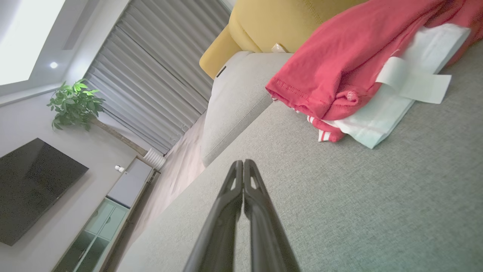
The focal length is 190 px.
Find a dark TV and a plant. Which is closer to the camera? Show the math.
Dark TV: at (34, 189), depth ≈ 190.8 cm
Plant: at (76, 102), depth ≈ 278.2 cm
Compare the depths: 190.8 < 278.2
Closer: dark TV
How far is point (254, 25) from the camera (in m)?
1.052
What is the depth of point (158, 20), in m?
3.139
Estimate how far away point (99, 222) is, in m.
1.962
